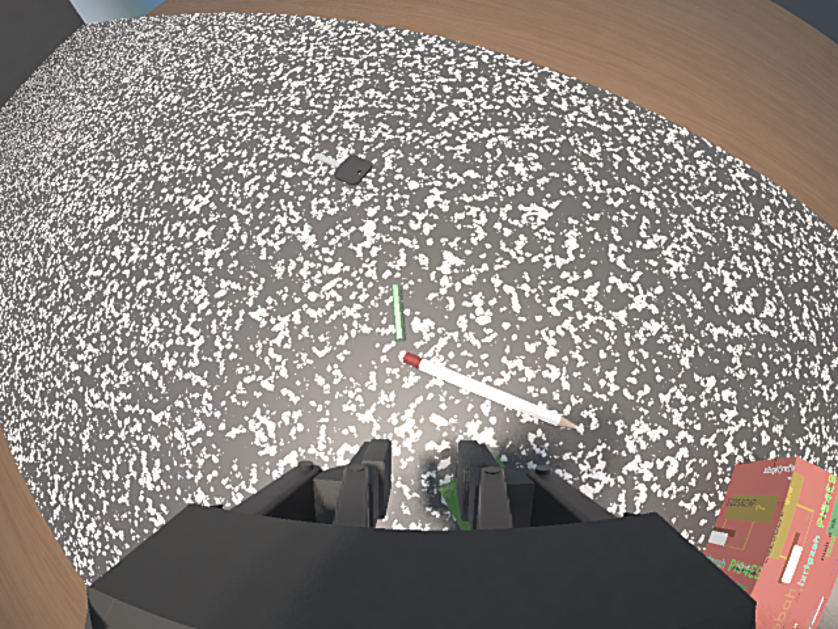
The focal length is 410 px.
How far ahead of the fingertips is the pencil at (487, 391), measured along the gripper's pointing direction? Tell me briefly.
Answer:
Around 10.1 centimetres to go.
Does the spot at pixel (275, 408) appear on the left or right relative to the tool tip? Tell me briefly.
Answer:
Confirmed: left.
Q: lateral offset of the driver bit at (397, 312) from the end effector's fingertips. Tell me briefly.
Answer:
1.9 centimetres to the left, roughly.
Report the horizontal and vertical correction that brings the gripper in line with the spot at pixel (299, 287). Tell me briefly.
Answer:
9.3 centimetres to the left and 7.4 centimetres up.
